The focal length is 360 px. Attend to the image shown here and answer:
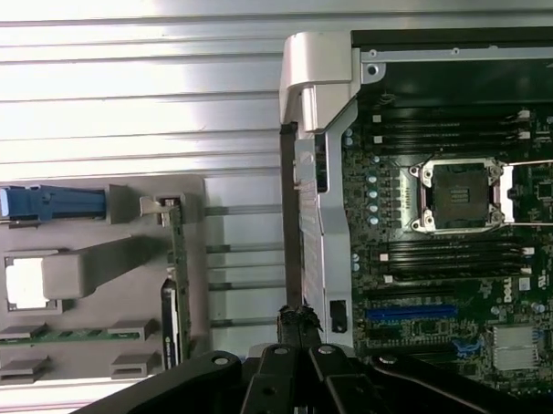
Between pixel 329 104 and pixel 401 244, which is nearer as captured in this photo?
pixel 329 104

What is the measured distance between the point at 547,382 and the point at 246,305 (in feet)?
1.078

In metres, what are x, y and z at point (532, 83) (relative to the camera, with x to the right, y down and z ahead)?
(0.207, -0.100, 0.286)

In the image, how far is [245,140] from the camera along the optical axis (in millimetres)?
378

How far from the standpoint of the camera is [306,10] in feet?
1.228

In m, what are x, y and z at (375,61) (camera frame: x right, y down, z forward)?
(0.058, -0.086, 0.212)

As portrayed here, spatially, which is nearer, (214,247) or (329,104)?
(329,104)

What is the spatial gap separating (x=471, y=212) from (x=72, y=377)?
44.7 centimetres

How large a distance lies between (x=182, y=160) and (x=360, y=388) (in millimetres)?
329

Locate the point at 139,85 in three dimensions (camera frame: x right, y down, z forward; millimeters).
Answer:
(-143, -127, 376)

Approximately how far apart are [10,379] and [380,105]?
45.0cm

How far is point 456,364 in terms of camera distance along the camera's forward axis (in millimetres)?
365

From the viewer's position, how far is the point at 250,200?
379 millimetres

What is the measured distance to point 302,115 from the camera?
0.752 ft

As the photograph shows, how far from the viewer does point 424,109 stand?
0.358 meters

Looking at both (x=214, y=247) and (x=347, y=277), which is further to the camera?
(x=214, y=247)

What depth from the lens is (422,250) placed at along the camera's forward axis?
1.186 ft

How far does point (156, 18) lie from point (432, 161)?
0.319m

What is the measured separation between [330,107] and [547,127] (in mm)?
289

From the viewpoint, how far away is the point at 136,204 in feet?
1.222

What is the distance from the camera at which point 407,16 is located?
0.374 meters
